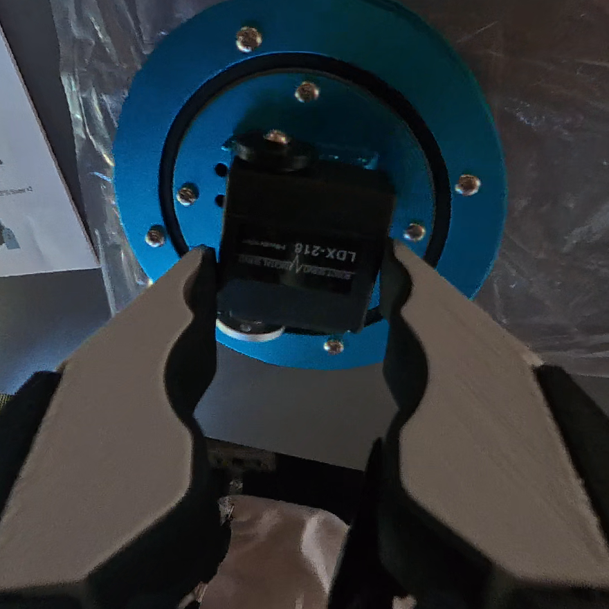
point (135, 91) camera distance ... 162 mm
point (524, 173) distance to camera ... 224 mm
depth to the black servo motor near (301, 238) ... 136 mm
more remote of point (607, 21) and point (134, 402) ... Point (607, 21)
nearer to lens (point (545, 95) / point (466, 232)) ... Point (466, 232)
